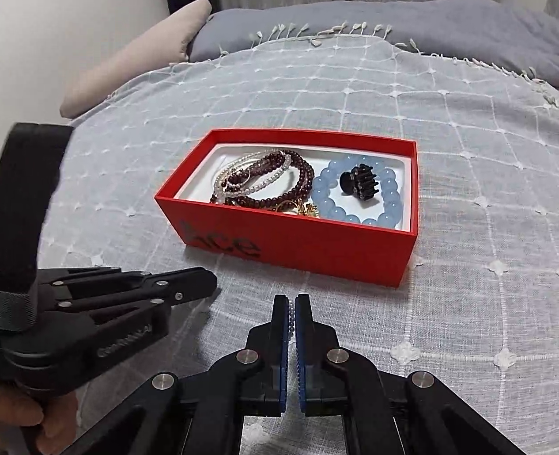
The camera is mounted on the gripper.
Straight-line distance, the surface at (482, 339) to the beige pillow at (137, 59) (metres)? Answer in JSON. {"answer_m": 1.031}
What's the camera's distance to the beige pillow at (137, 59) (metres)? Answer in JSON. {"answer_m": 0.683}
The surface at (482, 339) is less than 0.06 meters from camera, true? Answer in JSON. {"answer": false}
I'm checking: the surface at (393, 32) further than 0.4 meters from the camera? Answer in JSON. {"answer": true}
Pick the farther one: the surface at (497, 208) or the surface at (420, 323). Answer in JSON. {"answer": "surface at (497, 208)"}
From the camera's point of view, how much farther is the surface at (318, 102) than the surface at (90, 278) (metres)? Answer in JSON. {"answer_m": 0.208}
